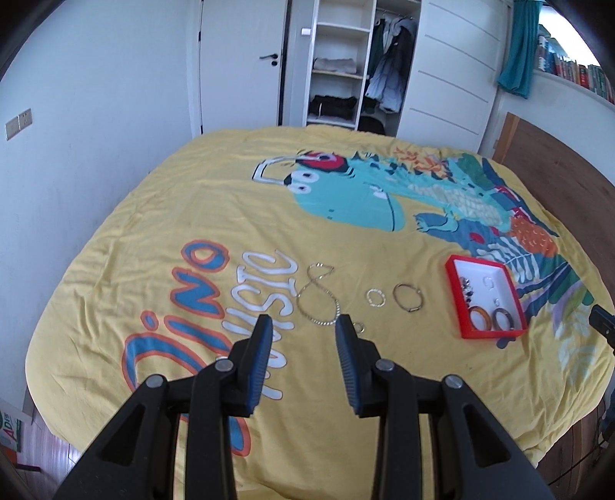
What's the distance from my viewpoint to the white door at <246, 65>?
1437 mm.
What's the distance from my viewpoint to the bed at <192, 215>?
550 mm.
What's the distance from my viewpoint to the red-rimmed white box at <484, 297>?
448 mm.
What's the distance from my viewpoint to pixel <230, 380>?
73 mm.
